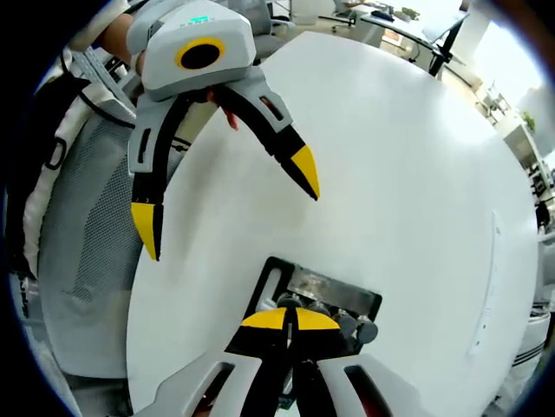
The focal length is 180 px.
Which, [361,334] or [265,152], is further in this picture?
[265,152]

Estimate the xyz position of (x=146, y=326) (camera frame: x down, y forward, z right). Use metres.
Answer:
(0.154, 0.177, -0.203)

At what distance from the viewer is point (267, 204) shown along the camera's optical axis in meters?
0.21

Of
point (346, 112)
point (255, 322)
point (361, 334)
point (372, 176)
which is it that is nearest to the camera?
point (255, 322)

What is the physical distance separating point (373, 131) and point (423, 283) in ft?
0.75

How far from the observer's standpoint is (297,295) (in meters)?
0.14

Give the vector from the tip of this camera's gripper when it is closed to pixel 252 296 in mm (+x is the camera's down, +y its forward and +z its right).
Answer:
(20, 59, -39)

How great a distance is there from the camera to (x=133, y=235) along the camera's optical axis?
216mm

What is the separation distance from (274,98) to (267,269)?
16.2 centimetres

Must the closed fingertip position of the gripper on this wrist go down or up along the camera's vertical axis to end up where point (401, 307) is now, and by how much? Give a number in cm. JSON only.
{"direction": "down", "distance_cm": 4.5}

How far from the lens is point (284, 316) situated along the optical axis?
94 mm

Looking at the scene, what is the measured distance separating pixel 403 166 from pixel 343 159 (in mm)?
95

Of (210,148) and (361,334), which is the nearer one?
(361,334)

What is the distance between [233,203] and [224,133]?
115 mm

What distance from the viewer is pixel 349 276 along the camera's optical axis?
189 mm

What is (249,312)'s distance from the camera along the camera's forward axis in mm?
180

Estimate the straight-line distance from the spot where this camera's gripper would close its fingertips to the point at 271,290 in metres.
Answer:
0.07

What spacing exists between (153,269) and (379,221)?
298 millimetres

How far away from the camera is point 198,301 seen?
18.7 centimetres

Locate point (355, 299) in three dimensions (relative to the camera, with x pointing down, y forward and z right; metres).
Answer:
(0.069, 0.142, 0.062)

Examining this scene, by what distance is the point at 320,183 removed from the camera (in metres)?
0.21

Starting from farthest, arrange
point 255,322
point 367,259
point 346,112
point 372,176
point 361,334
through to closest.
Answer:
point 346,112
point 372,176
point 367,259
point 361,334
point 255,322

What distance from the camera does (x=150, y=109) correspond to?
0.08 metres

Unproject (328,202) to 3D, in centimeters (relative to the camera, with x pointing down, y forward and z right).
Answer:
(-2.0, 21.0, 5.0)

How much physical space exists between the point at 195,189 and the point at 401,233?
0.27 metres

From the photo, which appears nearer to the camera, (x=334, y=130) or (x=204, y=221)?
(x=204, y=221)

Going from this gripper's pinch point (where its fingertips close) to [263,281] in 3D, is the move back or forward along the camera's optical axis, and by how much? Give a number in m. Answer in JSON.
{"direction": "forward", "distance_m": 0.062}
